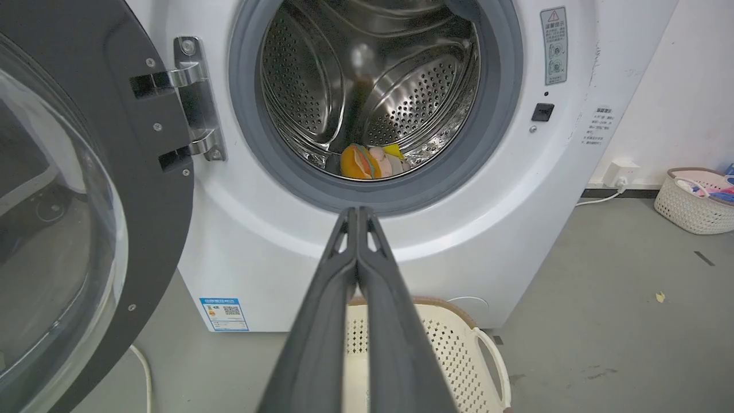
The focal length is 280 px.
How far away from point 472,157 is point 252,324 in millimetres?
504

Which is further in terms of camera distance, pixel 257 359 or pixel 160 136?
pixel 257 359

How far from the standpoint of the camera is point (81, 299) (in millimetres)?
243

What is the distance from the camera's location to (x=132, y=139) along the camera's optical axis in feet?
0.819

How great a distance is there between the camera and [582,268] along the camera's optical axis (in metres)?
0.774

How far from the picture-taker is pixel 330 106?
2.322 feet

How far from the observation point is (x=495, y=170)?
0.389 metres

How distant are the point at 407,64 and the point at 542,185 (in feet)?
1.432

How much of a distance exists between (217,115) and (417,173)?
299 mm

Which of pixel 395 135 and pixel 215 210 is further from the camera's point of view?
pixel 395 135

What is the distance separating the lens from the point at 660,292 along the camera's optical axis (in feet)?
2.327

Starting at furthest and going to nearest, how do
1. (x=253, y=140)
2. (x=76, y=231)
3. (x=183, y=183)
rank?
(x=253, y=140), (x=183, y=183), (x=76, y=231)

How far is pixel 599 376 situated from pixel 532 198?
0.459m

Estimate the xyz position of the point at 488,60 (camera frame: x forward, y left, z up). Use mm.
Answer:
(325, -150, 165)

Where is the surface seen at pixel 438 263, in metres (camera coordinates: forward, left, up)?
(0.462, -0.126, -0.105)

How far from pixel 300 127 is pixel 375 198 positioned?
0.395m

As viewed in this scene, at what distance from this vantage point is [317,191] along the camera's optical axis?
403mm

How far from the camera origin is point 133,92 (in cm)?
24.7

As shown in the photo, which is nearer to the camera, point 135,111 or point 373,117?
point 135,111

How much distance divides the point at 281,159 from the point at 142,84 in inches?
6.37

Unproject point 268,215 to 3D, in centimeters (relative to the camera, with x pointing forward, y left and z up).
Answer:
(42.1, 14.1, -2.4)

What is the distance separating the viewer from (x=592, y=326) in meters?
0.632

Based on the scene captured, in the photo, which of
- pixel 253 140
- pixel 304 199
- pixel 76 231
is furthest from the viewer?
pixel 304 199
